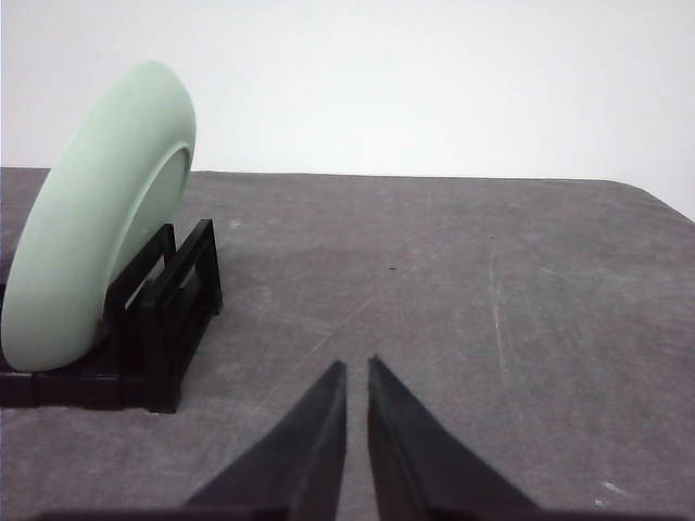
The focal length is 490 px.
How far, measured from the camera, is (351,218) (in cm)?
57.3

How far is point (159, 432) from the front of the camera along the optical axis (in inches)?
11.15

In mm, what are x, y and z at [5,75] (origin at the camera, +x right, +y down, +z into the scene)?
(-464, -243, 647)

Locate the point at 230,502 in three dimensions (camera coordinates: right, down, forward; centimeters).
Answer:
(-1.7, 3.3, 6.8)

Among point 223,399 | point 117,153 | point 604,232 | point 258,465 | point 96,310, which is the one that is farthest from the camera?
point 604,232

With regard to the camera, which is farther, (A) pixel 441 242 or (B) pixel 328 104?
(B) pixel 328 104

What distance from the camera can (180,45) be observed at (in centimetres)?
63.7

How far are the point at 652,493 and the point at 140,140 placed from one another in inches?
12.52

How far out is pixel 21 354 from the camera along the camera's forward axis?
24.4 centimetres

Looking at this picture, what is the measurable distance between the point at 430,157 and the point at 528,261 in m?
0.28

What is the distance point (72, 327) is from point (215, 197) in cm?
38.8

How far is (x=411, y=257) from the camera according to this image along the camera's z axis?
489 mm

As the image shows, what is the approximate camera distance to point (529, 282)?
452 mm

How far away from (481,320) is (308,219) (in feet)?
0.82

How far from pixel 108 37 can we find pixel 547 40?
0.57 m

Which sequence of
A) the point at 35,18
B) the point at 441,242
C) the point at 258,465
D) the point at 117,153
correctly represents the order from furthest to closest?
the point at 35,18, the point at 441,242, the point at 117,153, the point at 258,465

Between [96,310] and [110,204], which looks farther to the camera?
[96,310]

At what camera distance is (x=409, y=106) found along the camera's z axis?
0.68 metres

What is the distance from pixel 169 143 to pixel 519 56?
0.54m

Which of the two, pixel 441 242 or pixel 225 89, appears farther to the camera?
pixel 225 89

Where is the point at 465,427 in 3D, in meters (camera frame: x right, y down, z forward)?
(0.065, 0.100, 0.294)

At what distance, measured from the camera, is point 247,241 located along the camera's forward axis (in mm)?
507

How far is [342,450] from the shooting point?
0.348 ft
